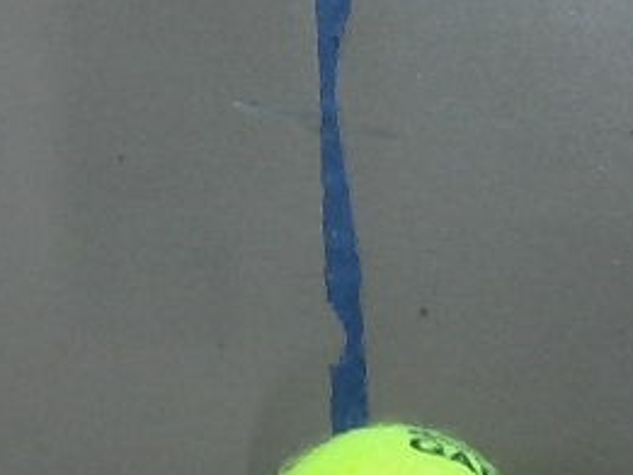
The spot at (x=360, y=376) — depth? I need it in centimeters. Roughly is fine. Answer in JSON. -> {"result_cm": 31}
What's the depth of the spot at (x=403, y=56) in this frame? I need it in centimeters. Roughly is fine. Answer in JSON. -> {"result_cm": 31}
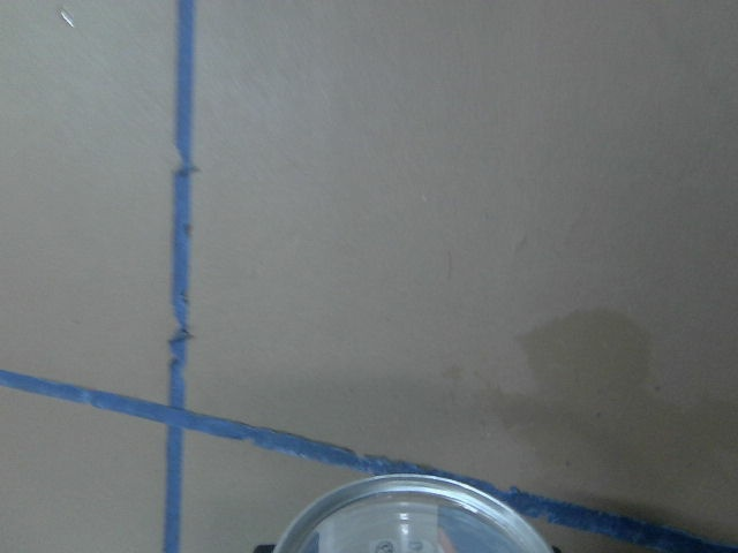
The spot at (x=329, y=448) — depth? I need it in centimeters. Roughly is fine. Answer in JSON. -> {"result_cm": 25}
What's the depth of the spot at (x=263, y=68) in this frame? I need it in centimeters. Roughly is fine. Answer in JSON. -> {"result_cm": 25}
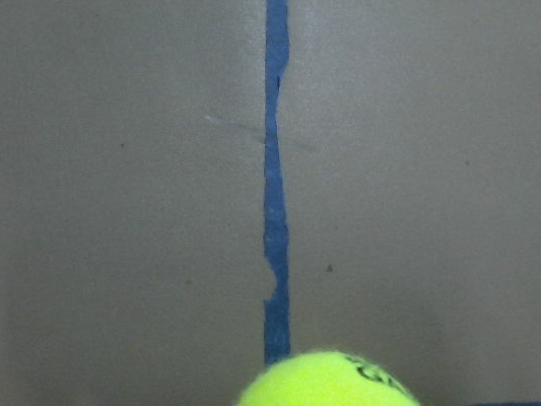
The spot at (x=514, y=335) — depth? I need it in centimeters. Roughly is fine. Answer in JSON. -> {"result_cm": 19}
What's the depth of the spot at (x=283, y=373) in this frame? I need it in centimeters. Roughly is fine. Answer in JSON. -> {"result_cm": 14}
